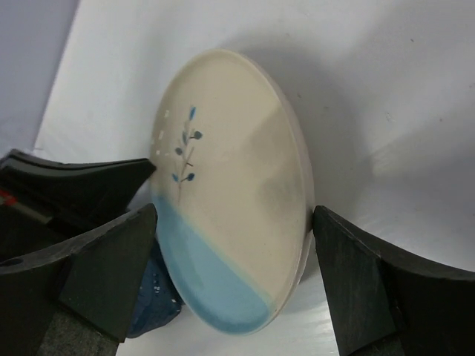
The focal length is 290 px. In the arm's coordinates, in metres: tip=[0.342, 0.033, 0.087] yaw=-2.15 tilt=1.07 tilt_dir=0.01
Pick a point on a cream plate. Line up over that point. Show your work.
Cream plate: at (233, 185)
Spot straight below the gripper: (286, 203)
Error right in the picture ≈ -0.050 m
Error up in the picture ≈ 0.008 m
Picture right, in the arm's axes = (cos(yaw), sin(yaw)) = (cos(-2.15), sin(-2.15)) = (-0.547, -0.837)
Picture up, in the arm's axes = (-sin(yaw), cos(yaw)) = (0.837, -0.547)
Move = error right * picture right + error up * picture up = -0.050 * (-0.547, -0.837) + 0.008 * (0.837, -0.547) = (0.034, 0.037) m
New position = tip + move = (0.342, 0.033) + (0.034, 0.037) = (0.376, 0.070) m
Distance to move = sqrt(0.034^2 + 0.037^2) = 0.050 m
Lined up already (within 0.02 m)? 0.050 >= 0.02, so no
